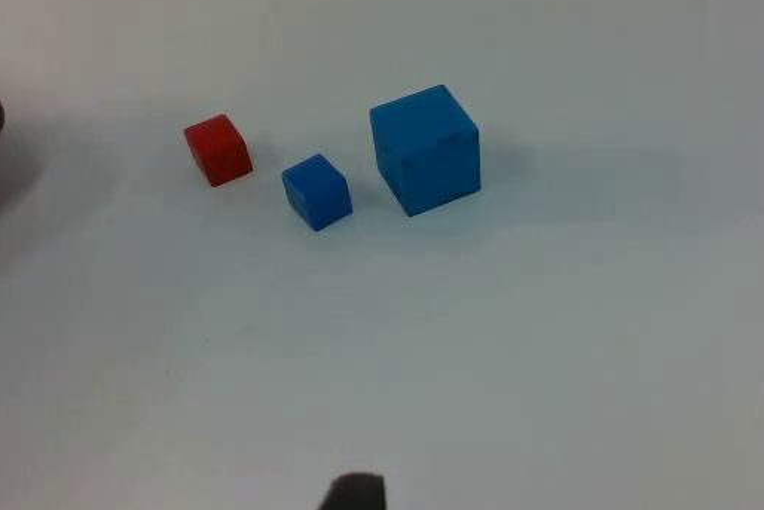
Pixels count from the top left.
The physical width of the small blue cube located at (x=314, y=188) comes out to 0.036 m.
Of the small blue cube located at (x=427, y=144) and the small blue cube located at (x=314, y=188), the small blue cube located at (x=314, y=188) is less tall.
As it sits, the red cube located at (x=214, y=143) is 0.029 m tall.
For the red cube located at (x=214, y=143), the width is 0.032 m.
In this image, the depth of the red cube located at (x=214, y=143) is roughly 0.560 m.
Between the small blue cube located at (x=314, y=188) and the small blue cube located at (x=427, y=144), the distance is 0.071 m.
